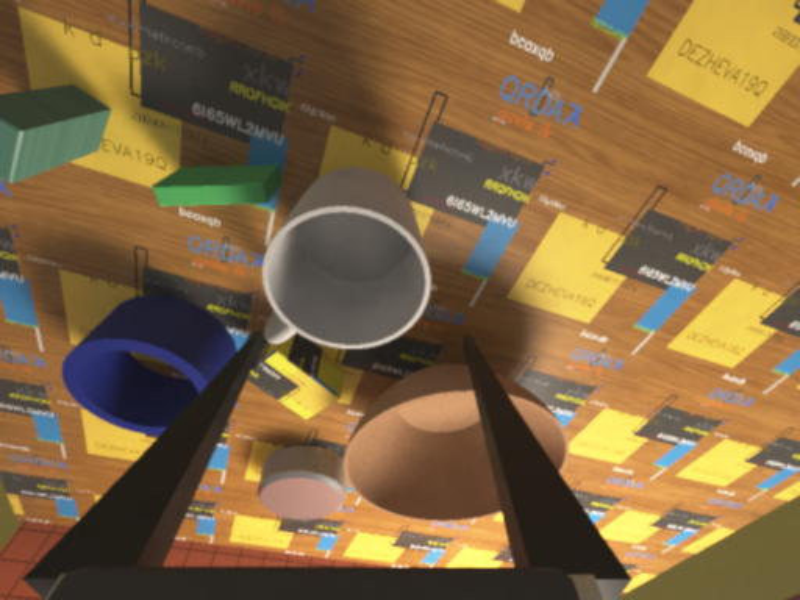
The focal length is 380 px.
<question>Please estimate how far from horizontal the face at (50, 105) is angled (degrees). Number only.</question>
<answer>90</answer>
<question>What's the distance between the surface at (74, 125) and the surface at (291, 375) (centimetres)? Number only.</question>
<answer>18.1</answer>
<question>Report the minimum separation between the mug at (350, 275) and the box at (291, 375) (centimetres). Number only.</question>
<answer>2.2</answer>
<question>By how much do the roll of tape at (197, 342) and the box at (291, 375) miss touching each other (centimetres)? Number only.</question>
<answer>1.5</answer>
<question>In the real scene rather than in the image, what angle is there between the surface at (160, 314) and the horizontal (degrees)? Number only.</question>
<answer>90</answer>
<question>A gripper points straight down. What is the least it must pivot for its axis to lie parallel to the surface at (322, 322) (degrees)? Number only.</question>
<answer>2</answer>
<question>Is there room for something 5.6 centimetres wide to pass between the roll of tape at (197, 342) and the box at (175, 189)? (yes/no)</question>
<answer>Yes</answer>
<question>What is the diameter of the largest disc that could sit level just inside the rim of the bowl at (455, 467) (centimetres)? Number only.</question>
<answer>16.0</answer>
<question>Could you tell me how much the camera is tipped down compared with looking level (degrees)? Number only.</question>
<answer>55</answer>
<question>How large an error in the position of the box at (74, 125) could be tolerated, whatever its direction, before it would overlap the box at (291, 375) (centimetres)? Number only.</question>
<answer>14.9</answer>
